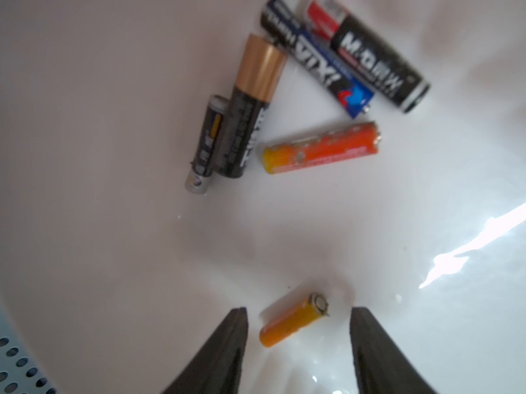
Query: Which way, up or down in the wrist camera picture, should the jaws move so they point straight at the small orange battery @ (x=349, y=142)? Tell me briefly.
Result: Move up in the image.
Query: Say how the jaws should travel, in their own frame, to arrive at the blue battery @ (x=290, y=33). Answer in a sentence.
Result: Go 0.2 cm to the left, 9.9 cm up and 2.4 cm forward.
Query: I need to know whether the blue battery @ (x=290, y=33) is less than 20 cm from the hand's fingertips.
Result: yes
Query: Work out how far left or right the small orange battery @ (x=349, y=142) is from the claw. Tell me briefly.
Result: For the small orange battery @ (x=349, y=142): 1.8 cm to the right.
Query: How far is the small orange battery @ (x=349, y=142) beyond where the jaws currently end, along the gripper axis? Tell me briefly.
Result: Approximately 1.2 cm.
